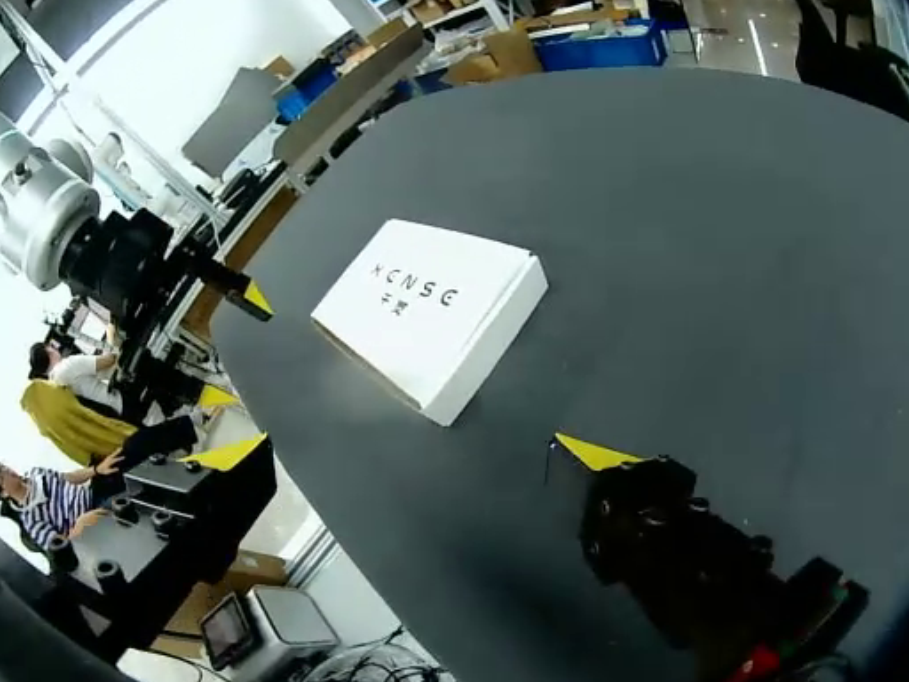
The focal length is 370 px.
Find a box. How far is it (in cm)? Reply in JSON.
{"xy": [428, 315], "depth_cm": 28.4}
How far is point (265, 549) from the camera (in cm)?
123.4
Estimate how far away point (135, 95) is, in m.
2.180
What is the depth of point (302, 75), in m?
1.884
